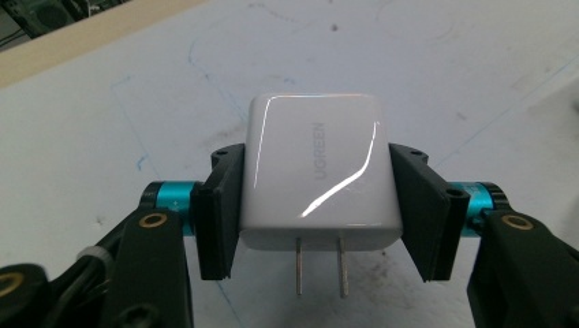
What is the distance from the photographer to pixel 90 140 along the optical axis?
0.542 ft

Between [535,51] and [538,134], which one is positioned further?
[535,51]

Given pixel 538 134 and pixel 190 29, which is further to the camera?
pixel 190 29

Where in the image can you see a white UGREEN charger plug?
(317,170)

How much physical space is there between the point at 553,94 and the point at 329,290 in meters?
0.159

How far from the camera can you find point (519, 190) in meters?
0.131

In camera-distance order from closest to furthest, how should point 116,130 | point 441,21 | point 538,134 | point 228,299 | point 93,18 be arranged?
point 228,299 < point 538,134 < point 116,130 < point 441,21 < point 93,18

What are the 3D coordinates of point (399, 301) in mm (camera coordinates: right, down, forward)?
(41, 51, 111)

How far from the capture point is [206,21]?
21.9cm

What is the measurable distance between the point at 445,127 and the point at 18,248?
212mm

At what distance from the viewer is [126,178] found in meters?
0.150

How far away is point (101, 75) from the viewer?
194mm

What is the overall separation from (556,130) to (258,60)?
166mm

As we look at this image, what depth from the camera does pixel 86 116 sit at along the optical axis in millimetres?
175

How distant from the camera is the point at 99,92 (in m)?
0.186

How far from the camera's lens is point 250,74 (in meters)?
0.184

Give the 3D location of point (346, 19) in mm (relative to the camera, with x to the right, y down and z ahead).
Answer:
(40, -101, 207)

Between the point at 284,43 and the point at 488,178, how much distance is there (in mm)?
143
